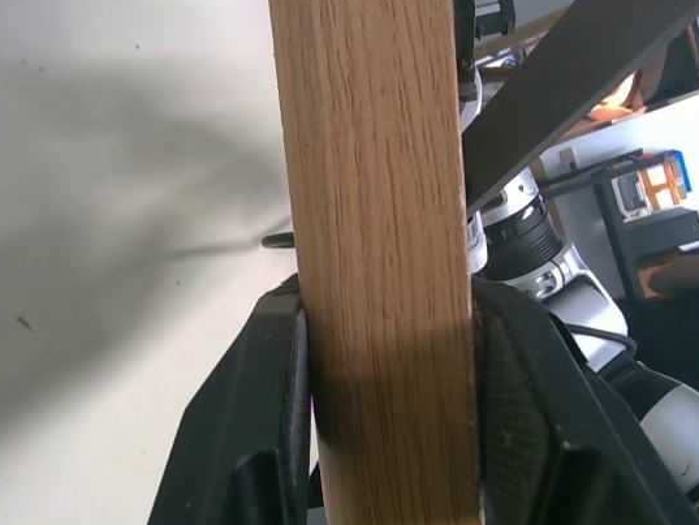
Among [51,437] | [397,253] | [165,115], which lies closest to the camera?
[397,253]

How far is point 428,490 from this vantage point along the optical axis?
3.23 inches

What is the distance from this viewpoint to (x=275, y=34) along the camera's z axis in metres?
0.086

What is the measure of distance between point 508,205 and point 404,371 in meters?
0.231

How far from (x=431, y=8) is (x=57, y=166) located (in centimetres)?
18.5

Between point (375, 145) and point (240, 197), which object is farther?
point (240, 197)

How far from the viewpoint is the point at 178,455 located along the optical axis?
61mm

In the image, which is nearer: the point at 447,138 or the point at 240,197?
the point at 447,138

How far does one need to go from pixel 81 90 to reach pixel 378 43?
0.204 m

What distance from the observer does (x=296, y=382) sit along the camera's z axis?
0.070m

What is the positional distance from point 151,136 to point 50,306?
0.378 ft

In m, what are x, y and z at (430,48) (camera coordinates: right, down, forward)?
(0.012, -0.033, 0.078)

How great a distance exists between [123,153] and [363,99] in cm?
20.0

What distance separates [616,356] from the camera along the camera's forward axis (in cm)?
31.5

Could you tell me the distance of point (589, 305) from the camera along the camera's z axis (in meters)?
0.318

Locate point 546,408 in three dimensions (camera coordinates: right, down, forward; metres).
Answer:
(0.023, 0.017, 0.061)

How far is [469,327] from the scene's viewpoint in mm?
79

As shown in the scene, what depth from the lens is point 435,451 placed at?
8.1 cm

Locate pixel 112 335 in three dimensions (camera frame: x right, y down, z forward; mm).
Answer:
(-96, 30, 207)

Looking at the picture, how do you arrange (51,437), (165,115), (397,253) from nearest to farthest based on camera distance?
1. (397,253)
2. (51,437)
3. (165,115)

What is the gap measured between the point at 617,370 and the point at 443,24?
0.298 m

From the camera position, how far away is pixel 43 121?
20.6cm
